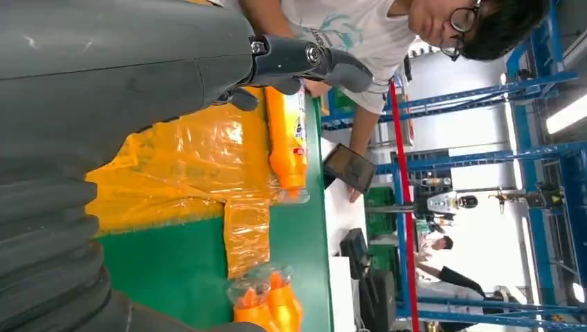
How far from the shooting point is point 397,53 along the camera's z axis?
851 millimetres

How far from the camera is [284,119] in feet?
1.750

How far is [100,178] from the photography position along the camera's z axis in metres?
0.275

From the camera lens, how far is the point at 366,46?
819mm
